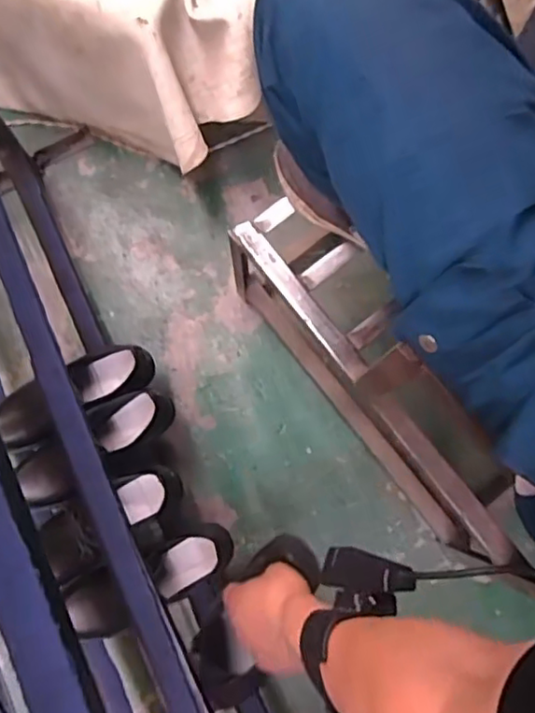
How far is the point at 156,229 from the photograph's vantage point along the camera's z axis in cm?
111.8

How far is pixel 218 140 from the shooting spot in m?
1.139

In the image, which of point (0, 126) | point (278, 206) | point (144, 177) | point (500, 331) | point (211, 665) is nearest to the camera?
point (500, 331)

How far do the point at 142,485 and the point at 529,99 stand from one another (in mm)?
738

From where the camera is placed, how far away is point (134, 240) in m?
1.112

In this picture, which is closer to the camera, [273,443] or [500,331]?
[500,331]

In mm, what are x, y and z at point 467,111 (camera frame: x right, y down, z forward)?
(120, -148, 360)

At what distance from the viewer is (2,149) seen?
102.0 cm

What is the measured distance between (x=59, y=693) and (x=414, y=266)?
31.3cm

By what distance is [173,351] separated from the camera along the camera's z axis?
3.522 feet

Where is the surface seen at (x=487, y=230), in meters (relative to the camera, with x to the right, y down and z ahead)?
(0.129, -0.075, 0.358)

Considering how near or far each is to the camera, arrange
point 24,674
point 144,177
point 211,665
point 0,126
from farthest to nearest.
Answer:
point 144,177 → point 0,126 → point 211,665 → point 24,674

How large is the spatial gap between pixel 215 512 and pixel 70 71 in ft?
2.475

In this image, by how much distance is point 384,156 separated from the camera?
37.6cm

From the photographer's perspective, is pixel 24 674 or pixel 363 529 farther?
pixel 363 529

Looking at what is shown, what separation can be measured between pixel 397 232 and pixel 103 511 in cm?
43.1

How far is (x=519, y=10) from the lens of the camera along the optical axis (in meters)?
1.050

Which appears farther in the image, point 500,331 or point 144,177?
point 144,177

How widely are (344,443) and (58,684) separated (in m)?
0.753

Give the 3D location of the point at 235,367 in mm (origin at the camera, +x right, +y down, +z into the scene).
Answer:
(-55, 15, 1072)

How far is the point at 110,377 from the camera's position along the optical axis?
0.947 meters

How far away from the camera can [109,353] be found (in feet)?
3.110

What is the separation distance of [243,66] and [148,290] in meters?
0.419
